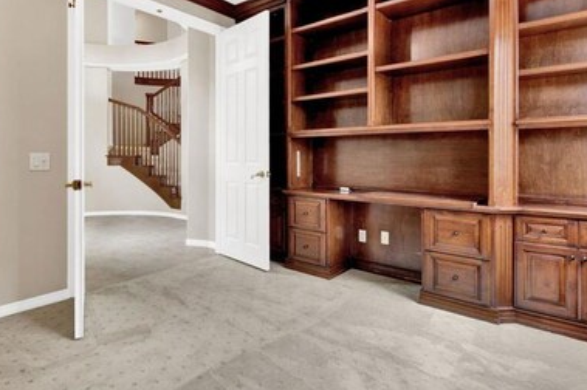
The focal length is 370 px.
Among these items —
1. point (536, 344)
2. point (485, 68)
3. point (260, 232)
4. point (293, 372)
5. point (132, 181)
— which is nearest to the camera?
point (293, 372)

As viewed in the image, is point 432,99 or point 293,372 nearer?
point 293,372

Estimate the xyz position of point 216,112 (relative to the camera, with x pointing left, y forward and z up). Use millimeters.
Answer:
(918, 4157, 971)

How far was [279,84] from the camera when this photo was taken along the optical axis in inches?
165

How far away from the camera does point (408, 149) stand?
3.51 meters

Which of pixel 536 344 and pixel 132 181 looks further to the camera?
pixel 132 181

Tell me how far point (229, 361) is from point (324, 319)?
2.66ft

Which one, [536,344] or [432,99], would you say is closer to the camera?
[536,344]

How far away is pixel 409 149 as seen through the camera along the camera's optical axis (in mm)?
3497

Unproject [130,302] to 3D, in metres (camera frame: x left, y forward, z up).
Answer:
(1.26, 2.80, -0.81)

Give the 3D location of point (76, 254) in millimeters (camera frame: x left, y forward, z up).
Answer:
(1318, 2149, -355)

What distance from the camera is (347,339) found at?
2396 millimetres

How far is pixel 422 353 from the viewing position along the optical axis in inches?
89.5

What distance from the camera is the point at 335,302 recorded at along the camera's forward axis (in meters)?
2.97

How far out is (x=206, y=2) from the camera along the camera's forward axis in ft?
12.4

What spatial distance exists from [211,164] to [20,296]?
252 centimetres

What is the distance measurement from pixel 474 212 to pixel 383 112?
44.4 inches

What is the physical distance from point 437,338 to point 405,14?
8.61 ft

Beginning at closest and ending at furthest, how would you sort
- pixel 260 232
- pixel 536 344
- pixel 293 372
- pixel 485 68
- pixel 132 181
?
pixel 293 372
pixel 536 344
pixel 485 68
pixel 260 232
pixel 132 181

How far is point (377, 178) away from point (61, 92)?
9.43ft

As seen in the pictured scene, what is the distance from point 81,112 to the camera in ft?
6.79

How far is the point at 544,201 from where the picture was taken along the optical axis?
9.45 ft

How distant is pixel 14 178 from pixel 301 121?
2.60m
